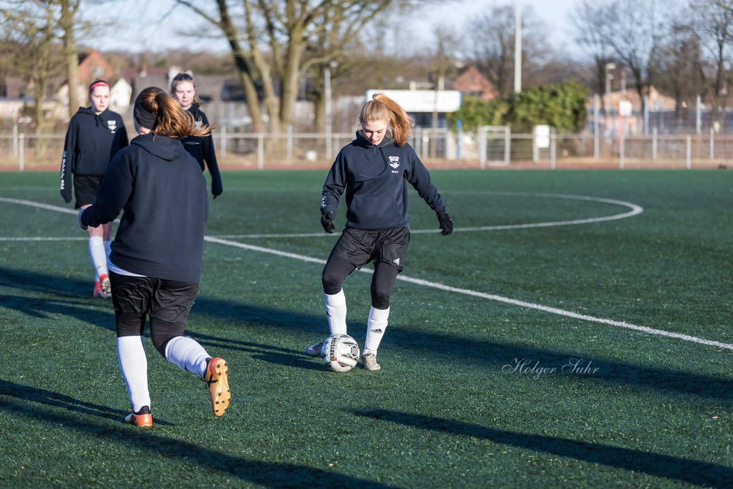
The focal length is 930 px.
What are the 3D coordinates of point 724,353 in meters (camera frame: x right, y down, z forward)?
(2.28, 0.69, 5.89)

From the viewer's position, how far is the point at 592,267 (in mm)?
9844

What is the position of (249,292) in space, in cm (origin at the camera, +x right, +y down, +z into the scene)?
(-105, 44, 834)

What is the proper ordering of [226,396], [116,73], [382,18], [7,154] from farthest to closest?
1. [116,73]
2. [382,18]
3. [7,154]
4. [226,396]

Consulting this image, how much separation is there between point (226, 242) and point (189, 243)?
25.7ft

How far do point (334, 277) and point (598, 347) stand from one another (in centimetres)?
186

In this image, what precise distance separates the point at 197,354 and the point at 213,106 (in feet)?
188

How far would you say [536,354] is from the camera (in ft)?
19.3

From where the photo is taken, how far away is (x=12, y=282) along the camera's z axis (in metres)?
8.98

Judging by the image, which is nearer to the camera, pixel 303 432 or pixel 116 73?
pixel 303 432

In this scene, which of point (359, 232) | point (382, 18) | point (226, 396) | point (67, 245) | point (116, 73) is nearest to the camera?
point (226, 396)

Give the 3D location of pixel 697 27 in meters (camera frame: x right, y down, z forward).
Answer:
(11.62, -7.61, 32.47)

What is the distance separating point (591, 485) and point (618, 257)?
732 cm

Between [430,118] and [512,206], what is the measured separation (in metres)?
36.4

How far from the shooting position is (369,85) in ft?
212

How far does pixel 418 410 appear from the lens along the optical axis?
15.3 feet

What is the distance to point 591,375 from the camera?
536 cm

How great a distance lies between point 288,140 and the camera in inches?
1549

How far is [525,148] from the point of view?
4109 centimetres

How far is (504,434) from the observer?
423cm

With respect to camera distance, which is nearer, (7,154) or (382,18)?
(7,154)

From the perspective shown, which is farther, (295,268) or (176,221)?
(295,268)

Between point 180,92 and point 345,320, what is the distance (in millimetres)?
2728
